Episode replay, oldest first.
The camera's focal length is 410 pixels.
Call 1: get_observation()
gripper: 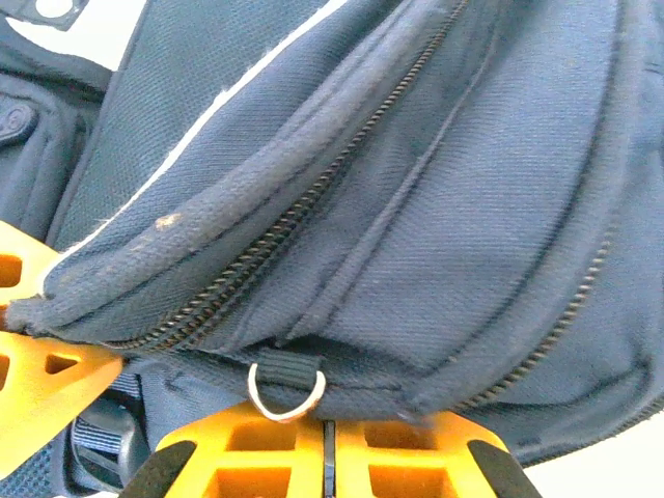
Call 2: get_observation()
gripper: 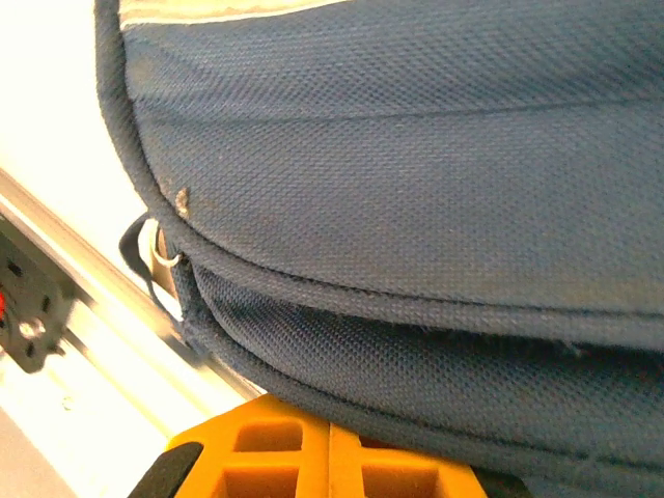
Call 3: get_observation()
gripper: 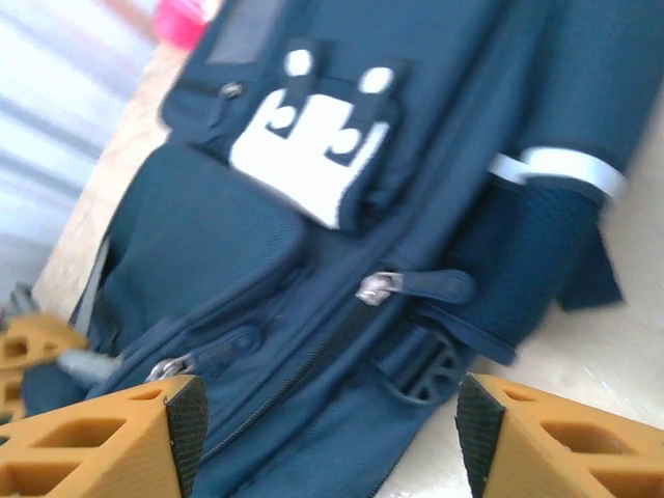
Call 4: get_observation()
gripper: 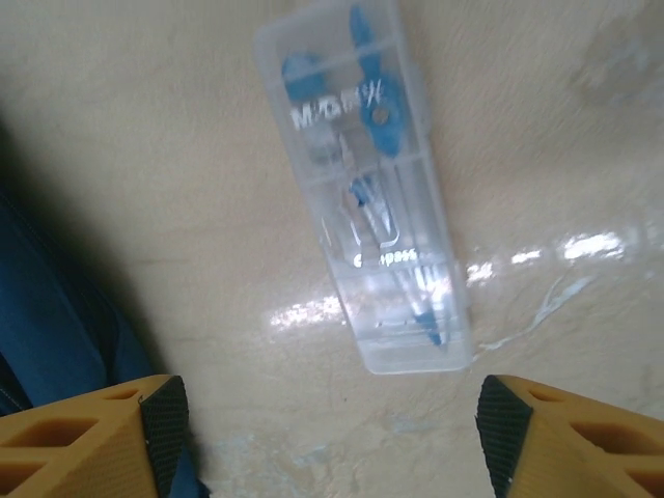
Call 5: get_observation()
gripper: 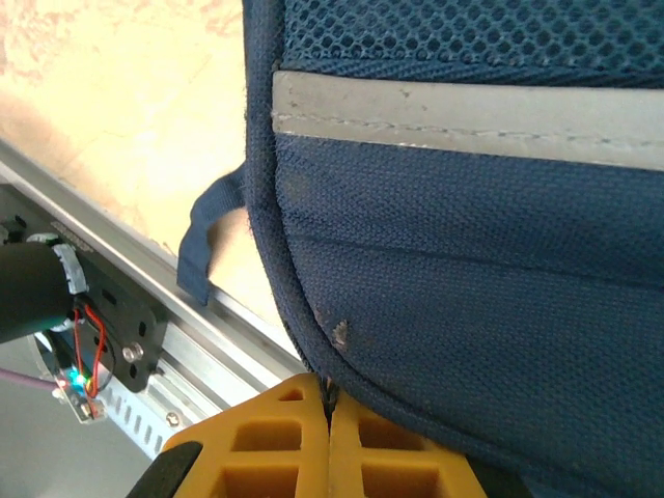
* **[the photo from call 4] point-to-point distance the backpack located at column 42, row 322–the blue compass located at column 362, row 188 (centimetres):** 13.1
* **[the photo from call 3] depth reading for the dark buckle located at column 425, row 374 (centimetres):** 16.8
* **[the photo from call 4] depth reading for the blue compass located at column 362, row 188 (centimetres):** 14.1
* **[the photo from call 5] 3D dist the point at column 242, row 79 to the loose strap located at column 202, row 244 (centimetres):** 8.7
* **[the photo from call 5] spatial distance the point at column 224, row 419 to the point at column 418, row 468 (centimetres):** 3.3
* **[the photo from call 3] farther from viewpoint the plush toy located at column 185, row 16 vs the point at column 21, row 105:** point at column 21, row 105
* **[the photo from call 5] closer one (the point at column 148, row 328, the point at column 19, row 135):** point at column 148, row 328
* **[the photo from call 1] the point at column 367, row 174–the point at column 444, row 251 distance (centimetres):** 2.1
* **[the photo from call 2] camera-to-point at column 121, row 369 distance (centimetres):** 23.1
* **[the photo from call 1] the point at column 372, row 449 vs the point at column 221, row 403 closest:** point at column 372, row 449
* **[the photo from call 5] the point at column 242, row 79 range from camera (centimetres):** 19.4
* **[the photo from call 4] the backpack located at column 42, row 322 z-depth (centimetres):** 15.2
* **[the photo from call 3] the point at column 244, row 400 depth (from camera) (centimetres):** 17.4
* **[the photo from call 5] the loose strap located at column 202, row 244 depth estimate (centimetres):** 21.9
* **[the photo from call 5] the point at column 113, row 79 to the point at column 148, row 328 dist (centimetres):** 15.0
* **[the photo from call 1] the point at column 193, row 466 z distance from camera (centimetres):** 5.7
